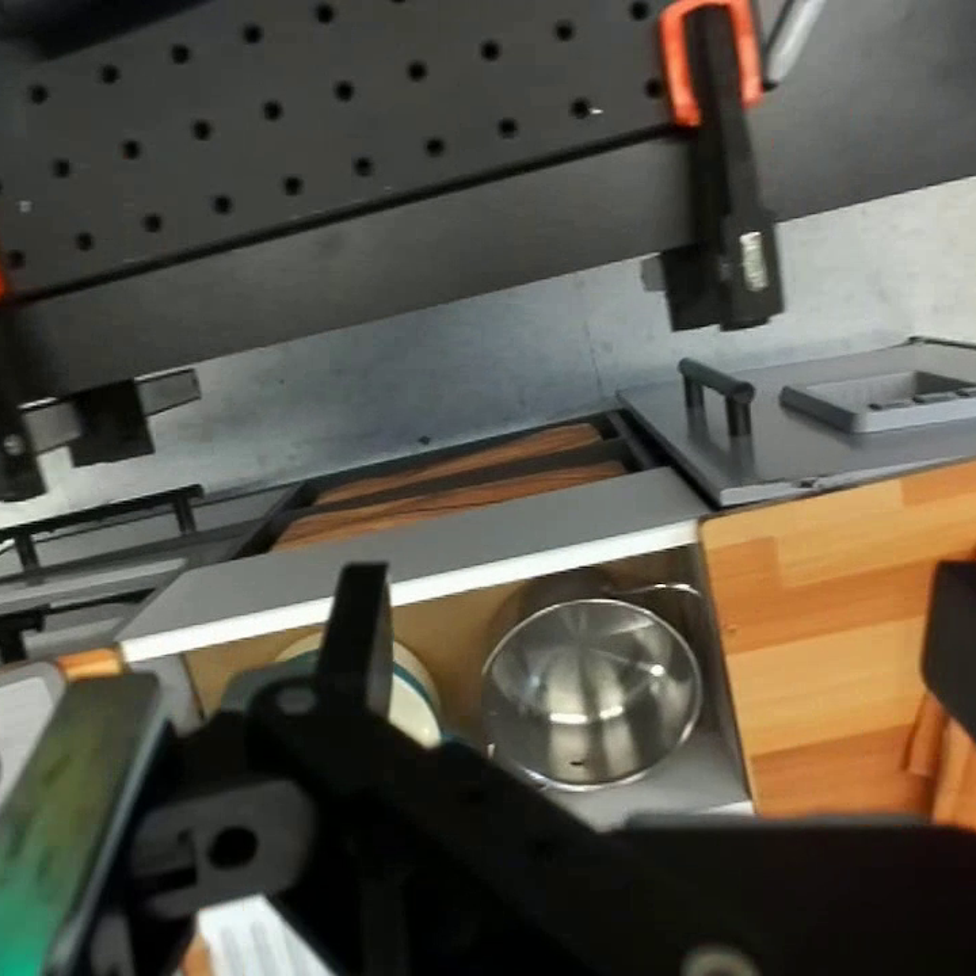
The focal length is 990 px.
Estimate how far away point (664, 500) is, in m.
0.60
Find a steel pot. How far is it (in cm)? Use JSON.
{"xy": [590, 692], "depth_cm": 62.1}
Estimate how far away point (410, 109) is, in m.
0.36
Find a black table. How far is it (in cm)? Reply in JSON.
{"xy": [449, 231], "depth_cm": 37.4}
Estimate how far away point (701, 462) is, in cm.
65.4
